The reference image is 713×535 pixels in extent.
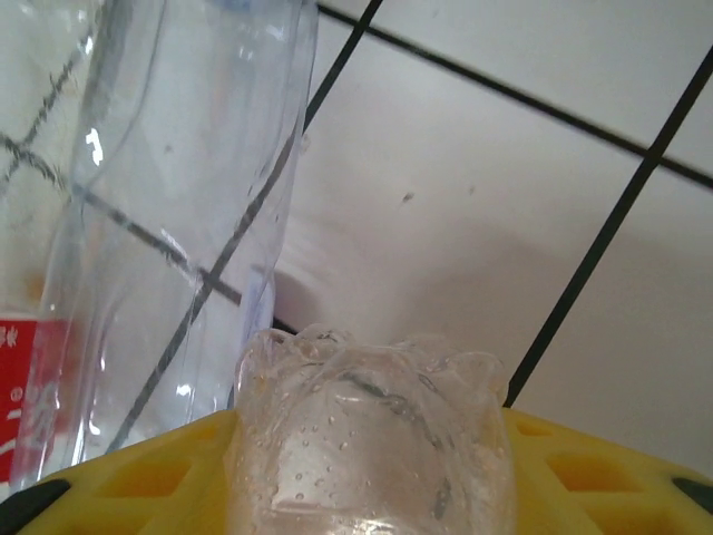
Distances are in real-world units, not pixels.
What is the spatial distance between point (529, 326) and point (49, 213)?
0.176 meters

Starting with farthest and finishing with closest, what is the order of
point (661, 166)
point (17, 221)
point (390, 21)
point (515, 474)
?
point (17, 221)
point (390, 21)
point (661, 166)
point (515, 474)

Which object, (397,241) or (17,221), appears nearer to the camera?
(397,241)

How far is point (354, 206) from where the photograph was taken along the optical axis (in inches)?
5.59

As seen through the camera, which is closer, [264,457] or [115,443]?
[264,457]

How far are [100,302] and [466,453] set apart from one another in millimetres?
139

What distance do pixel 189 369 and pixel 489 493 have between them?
0.108 m

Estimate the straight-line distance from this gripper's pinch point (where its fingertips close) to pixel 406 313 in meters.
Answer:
0.049

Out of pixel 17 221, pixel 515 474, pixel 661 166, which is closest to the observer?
pixel 515 474

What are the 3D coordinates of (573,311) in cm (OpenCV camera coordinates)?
(6.2, 1.1, 12.5)

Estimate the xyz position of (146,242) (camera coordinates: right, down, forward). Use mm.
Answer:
(-75, -11, 157)

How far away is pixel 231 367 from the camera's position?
0.144m

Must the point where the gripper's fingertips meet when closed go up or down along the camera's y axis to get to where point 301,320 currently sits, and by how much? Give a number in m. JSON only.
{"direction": "up", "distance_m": 0.019}

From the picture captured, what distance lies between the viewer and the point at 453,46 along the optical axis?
0.140m

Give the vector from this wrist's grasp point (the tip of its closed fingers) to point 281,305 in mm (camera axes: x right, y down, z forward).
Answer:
(-26, -23, 51)

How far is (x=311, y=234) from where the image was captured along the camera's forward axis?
0.144 metres

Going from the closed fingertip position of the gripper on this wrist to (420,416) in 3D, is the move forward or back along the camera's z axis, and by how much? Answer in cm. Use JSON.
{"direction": "back", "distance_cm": 1.7}

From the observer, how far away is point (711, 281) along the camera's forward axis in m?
0.119

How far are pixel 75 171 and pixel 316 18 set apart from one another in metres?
0.106

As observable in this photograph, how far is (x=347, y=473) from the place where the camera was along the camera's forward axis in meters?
0.070

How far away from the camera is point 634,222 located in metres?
0.124

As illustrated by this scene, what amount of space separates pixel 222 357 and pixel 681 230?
0.469 ft

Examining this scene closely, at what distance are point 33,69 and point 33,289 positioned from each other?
0.089 metres

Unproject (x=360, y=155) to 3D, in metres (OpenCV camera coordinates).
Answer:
(0.001, -0.038, 0.143)

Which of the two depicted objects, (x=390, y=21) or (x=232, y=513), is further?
(x=390, y=21)

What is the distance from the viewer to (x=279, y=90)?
5.96 inches

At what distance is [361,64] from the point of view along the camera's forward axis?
0.146 meters
